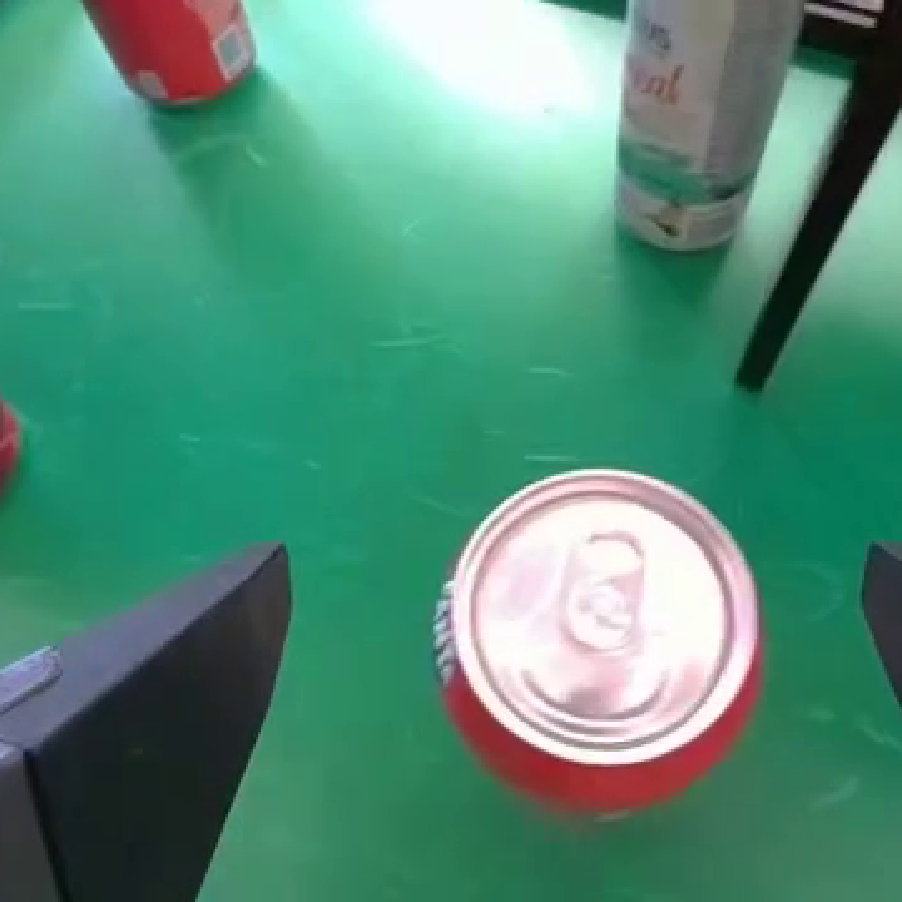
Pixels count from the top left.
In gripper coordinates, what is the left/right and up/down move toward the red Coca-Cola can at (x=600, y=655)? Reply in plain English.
The alignment correction needed for the red Coca-Cola can at (x=600, y=655) in gripper coordinates is 0.3 cm right and 3.0 cm down.
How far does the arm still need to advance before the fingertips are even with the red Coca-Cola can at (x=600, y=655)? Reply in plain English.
For the fingertips to be even with the red Coca-Cola can at (x=600, y=655), the arm must advance 2.8 cm.
